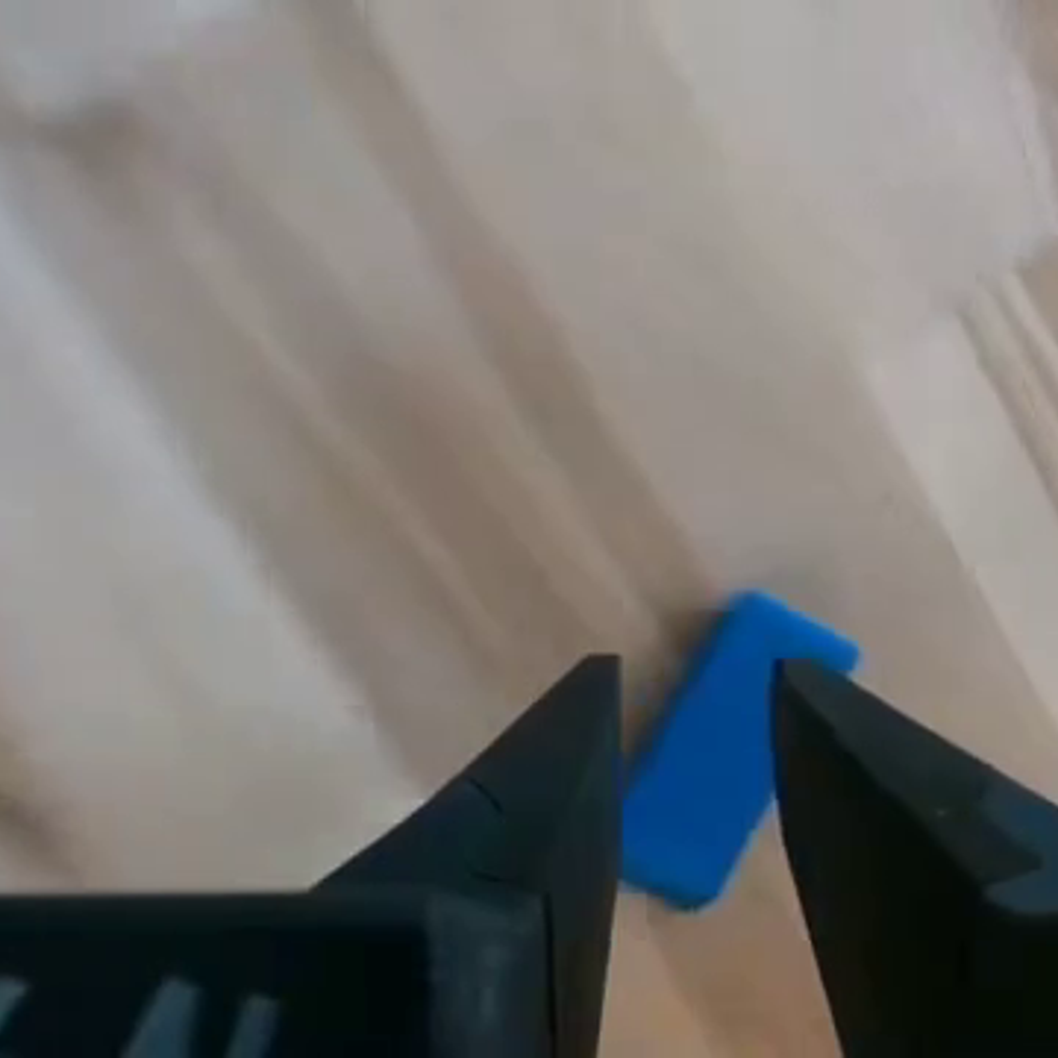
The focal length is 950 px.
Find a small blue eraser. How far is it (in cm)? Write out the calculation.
Position in the image: (700, 792)
Edges: (641, 886), (801, 615)
Size in the image = √((801 - 641)² + (886 - 615)²) = 315 px
Actual size ≈ 4.5 cm
Distance from the camera = focal length × actual size / size in the image = 950 × 4.5 / 315 = 13.6 cm
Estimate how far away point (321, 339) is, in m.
0.13
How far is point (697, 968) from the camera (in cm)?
14.6
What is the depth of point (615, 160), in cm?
13.1
